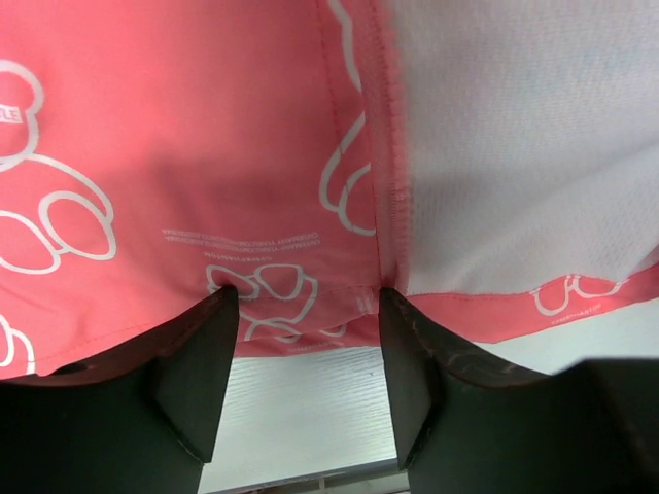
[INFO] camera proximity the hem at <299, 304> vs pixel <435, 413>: Pixel <435, 413>.
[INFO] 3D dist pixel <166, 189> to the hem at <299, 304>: 6 cm.
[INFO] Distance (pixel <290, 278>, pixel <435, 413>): 7 cm.
